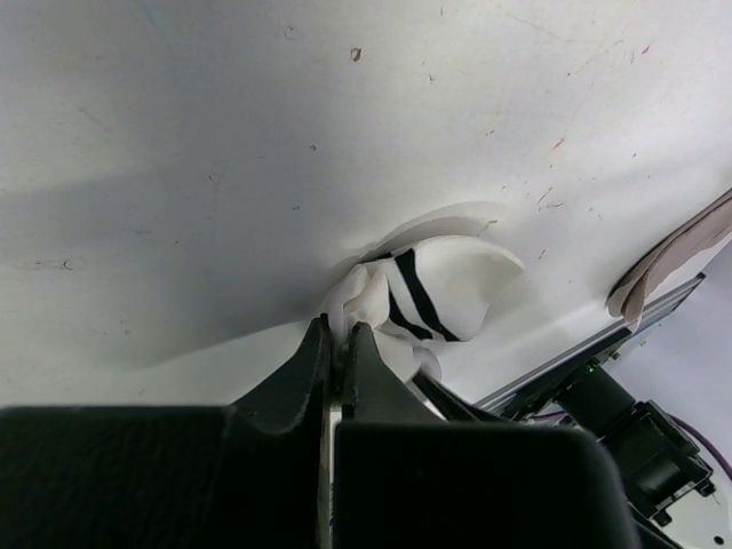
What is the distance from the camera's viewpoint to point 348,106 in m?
0.105

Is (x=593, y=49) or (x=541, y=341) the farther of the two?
(x=541, y=341)

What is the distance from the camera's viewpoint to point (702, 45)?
0.178m

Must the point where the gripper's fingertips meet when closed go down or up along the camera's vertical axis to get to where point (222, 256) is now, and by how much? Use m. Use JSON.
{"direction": "up", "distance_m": 0.023}

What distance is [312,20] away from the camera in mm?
86

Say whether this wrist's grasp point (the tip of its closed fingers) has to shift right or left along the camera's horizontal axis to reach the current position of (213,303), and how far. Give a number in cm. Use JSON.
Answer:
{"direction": "left", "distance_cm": 3.6}

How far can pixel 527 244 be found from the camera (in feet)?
0.707

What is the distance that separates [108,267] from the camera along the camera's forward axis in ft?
0.324

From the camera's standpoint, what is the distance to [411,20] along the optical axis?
9.8 centimetres

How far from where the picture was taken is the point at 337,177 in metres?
0.119

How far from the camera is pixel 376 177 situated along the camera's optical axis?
0.417 ft

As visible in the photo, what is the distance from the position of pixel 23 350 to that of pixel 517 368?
0.356m

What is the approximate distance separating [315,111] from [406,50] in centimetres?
2.6

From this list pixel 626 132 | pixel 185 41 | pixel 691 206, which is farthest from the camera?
pixel 691 206

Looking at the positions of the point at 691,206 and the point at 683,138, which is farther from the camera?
the point at 691,206

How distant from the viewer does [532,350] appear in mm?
369

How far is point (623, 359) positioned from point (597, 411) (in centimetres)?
35.9

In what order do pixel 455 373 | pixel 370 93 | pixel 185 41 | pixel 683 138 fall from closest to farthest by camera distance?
pixel 185 41
pixel 370 93
pixel 683 138
pixel 455 373

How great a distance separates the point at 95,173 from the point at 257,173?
3.3 cm

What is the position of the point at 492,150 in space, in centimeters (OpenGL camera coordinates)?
(4.2, 4.2, -14.8)

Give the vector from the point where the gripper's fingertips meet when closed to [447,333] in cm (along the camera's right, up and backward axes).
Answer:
(4.1, -0.6, -3.8)

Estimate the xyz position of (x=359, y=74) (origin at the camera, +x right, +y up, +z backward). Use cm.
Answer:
(-0.1, 4.6, -10.1)

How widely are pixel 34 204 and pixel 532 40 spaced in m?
0.127

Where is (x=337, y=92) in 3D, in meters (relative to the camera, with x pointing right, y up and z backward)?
(-0.006, 0.042, -0.101)

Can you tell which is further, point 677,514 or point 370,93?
point 677,514

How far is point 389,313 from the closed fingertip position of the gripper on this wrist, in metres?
0.022

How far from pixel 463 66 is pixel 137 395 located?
0.132 metres
